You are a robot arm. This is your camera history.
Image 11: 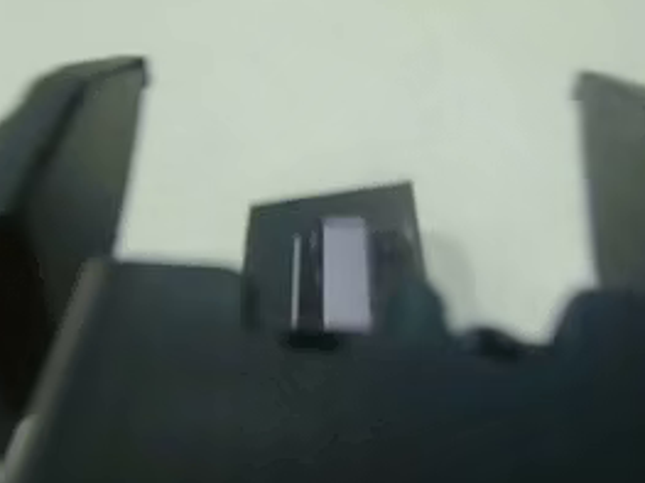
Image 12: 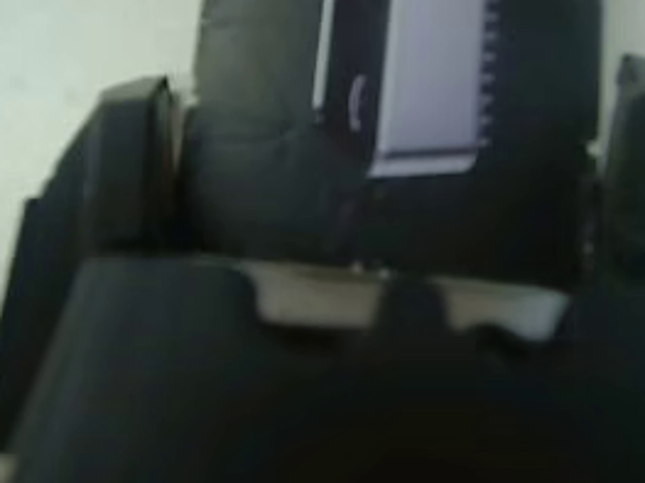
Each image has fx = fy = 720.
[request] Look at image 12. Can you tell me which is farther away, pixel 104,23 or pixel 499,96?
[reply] pixel 104,23
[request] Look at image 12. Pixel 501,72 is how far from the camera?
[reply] 8.9 cm
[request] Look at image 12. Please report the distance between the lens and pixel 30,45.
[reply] 11.5 cm
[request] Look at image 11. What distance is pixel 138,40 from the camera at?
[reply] 36.6 cm
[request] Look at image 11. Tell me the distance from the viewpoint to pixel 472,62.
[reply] 29.8 cm
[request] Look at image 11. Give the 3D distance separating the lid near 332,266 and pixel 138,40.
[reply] 21.7 cm
